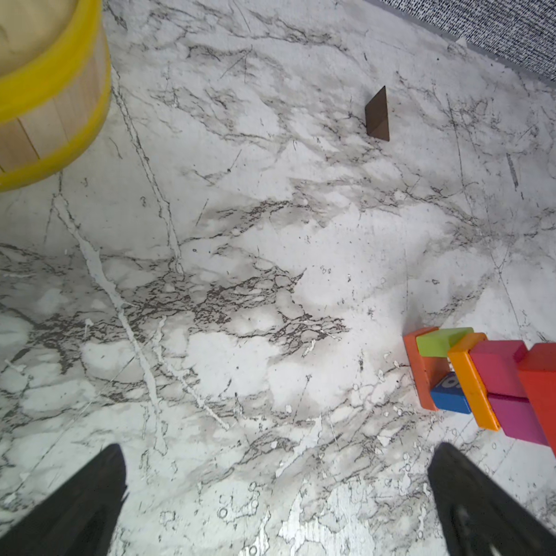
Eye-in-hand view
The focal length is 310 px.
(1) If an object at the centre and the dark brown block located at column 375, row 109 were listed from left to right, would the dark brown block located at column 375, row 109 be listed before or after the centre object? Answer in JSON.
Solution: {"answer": "after"}
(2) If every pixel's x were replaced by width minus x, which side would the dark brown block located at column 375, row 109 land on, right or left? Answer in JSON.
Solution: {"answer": "left"}
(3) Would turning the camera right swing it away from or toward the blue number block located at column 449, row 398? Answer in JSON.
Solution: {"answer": "toward"}
